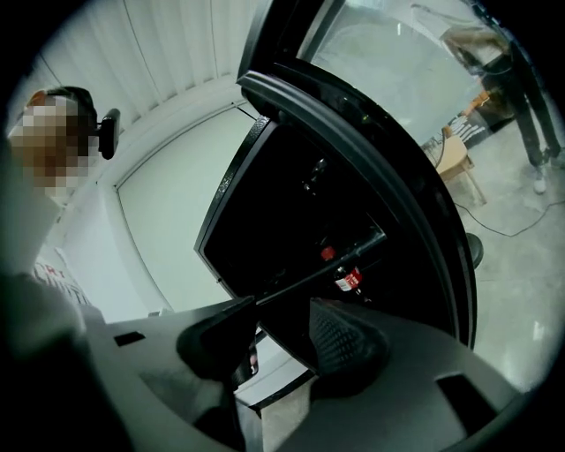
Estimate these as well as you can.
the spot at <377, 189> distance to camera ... 7.0 cm.
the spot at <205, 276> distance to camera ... 84.1 cm.
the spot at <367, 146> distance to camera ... 6.3 cm.
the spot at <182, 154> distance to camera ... 100.3 cm.
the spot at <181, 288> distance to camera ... 79.3 cm.
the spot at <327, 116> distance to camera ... 6.7 cm.
